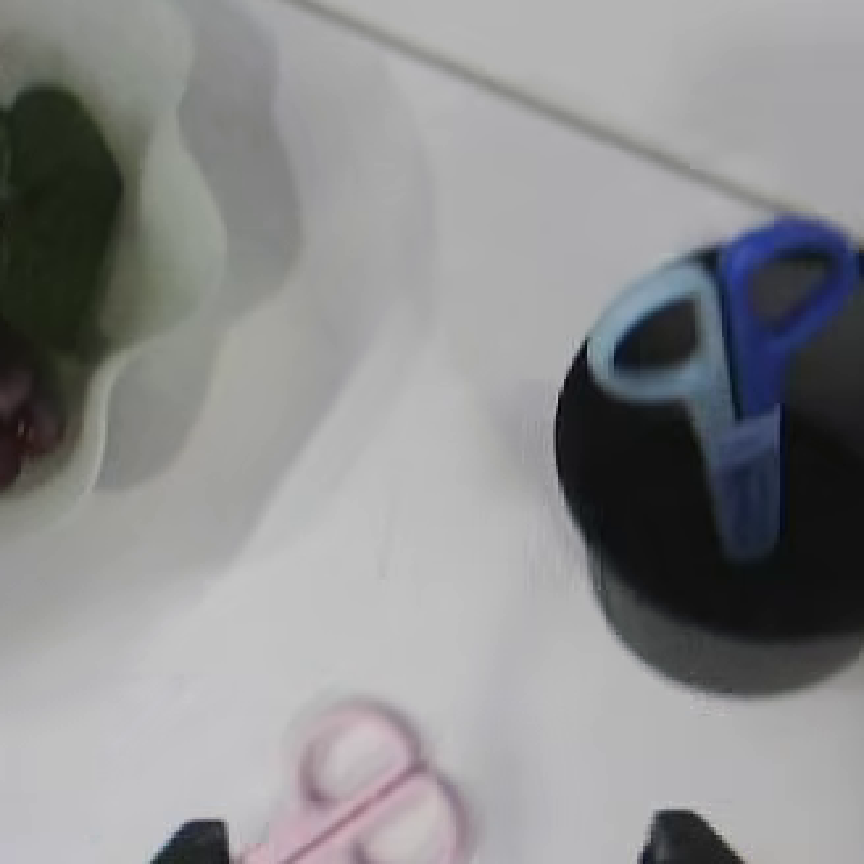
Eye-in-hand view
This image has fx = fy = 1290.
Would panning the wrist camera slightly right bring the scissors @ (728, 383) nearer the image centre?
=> yes
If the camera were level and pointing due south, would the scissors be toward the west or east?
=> west
